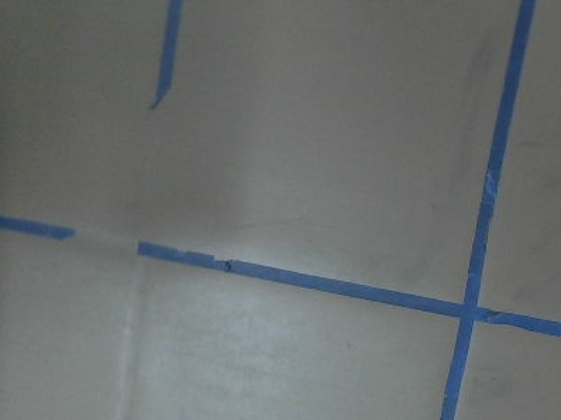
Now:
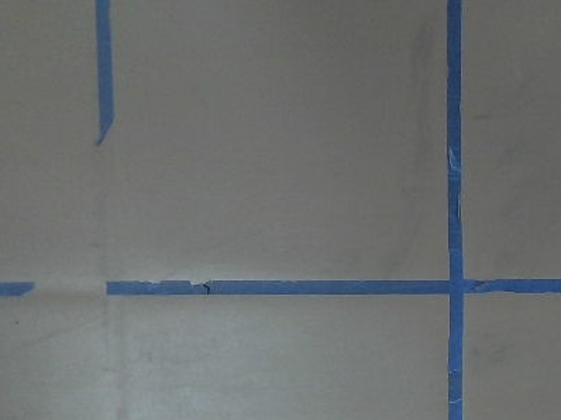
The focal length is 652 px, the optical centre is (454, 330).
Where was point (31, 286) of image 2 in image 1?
[72, 233]
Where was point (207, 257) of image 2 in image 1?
[234, 236]
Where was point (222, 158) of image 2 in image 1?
[263, 142]
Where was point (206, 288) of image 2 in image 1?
[227, 266]
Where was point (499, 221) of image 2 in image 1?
[526, 255]
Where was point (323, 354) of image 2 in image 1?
[326, 352]
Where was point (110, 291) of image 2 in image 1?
[141, 251]
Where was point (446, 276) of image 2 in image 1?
[459, 300]
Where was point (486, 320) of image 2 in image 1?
[493, 352]
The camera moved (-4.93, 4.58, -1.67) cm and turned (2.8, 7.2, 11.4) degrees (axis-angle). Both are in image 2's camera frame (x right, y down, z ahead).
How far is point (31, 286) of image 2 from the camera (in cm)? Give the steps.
Match in image 1: (72, 233)
Lens distortion: small
Corrected for the turn = (72, 233) rotated by (-2.8, -7.2, -11.4) degrees = (-55, 350)
Parallax in x = -55 - 31 = -86 px
Pixels from centre = -55 - 454 = -509 px
Depth = (focal length · move right - pixels from centre · move ahead) / parallax = (652 · (-4.93) - (-509) · (-1.67)) / (-86) = (-3214.36 - 850.03) / (-86) = -4064.39 / (-86) = 47.3 cm
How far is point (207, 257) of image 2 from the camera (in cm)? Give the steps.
Match in image 1: (234, 236)
Lens distortion: small
Corrected for the turn = (234, 236) rotated by (-2.8, -7.2, -11.4) degrees = (128, 320)
Parallax in x = 128 - 207 = -79 px
Pixels from centre = 128 - 454 = -326 px
Depth = (focal length · move right - pixels from centre · move ahead) / parallax = (652 · (-4.93) - (-326) · (-1.67)) / (-79) = (-3214.36 - 544.42) / (-79) = -3758.78 / (-79) = 47.6 cm
